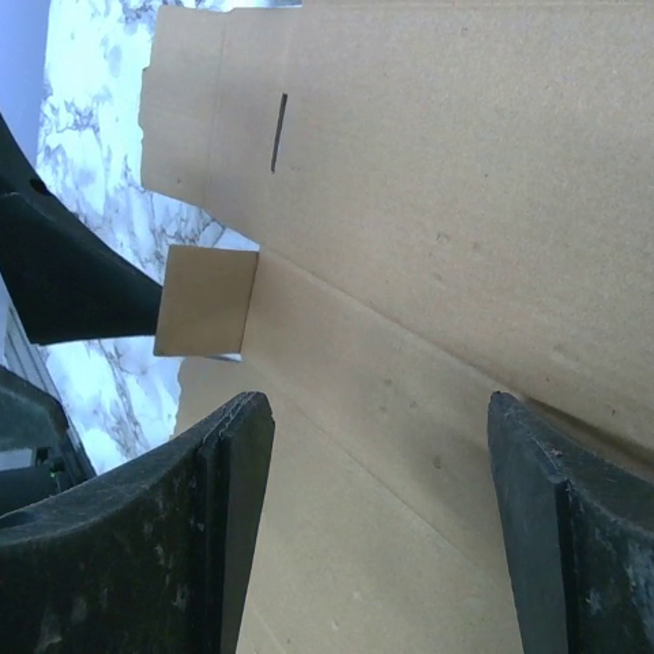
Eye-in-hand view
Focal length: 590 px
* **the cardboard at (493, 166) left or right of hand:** right
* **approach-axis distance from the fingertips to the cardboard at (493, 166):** 0.052 m
